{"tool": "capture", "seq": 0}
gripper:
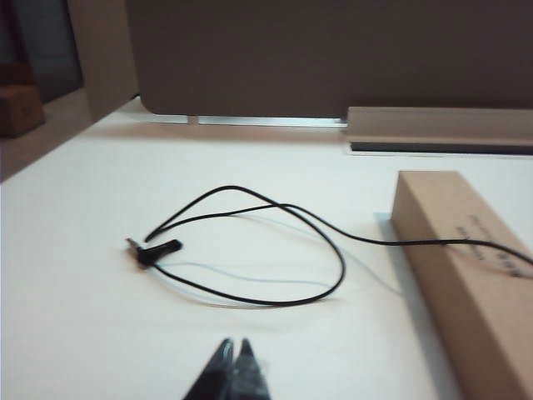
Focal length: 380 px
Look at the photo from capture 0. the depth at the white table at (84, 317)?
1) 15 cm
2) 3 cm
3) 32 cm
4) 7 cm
3)
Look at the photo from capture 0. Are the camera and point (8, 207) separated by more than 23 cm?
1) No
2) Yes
2)
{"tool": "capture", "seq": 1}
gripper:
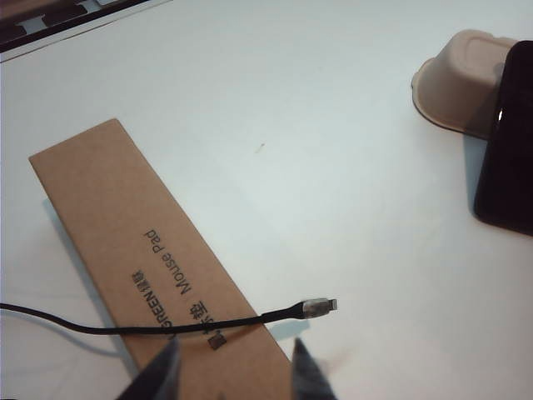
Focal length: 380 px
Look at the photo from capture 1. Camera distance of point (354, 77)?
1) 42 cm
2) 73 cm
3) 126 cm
1)
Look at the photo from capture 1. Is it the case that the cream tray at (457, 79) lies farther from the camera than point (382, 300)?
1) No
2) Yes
2)
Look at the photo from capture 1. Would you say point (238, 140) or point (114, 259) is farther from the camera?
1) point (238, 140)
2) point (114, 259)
1)
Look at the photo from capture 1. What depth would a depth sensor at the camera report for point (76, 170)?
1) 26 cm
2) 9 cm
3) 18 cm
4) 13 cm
1)
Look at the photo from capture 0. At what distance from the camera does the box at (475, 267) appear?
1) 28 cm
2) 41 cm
1)
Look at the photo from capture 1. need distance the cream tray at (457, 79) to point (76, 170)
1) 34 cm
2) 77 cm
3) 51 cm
1)
